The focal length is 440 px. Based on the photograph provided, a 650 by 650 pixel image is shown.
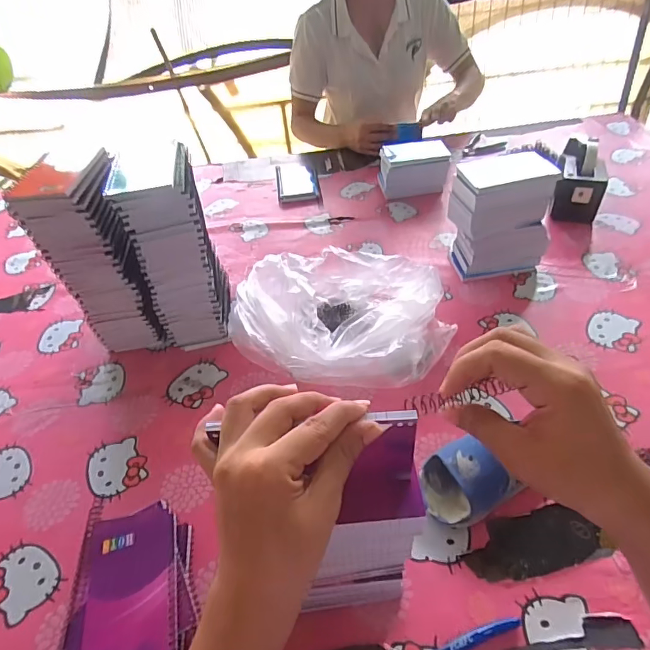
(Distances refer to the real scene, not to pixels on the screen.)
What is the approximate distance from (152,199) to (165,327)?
0.215 m

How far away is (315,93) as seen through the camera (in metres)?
1.277

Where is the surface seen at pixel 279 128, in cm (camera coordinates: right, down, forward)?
(-17.8, -76.8, 173.5)

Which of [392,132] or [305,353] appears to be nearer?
[305,353]

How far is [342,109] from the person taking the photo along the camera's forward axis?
4.265ft

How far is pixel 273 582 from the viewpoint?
0.217 meters

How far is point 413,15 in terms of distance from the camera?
3.819ft

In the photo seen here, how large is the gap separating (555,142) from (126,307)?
103.4 centimetres

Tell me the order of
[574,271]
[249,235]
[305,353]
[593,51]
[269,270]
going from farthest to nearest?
[593,51], [249,235], [574,271], [269,270], [305,353]

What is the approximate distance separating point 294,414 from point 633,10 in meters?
2.096

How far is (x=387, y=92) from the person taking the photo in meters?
1.255

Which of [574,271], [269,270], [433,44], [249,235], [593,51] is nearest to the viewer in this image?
[269,270]

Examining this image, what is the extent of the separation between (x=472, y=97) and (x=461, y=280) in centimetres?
72.7

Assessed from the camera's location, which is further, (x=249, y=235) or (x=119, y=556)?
(x=249, y=235)

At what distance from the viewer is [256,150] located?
5.809ft

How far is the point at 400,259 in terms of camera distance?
661 millimetres

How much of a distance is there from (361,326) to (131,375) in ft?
1.219

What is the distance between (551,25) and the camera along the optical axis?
160.9 centimetres

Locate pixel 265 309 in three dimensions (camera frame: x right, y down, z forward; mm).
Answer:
(-87, -23, 653)

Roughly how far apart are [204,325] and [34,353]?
307 mm

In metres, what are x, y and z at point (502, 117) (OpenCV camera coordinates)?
(0.736, -0.858, 1.838)

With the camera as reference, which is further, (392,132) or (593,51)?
(593,51)

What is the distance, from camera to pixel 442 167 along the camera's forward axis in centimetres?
95.5
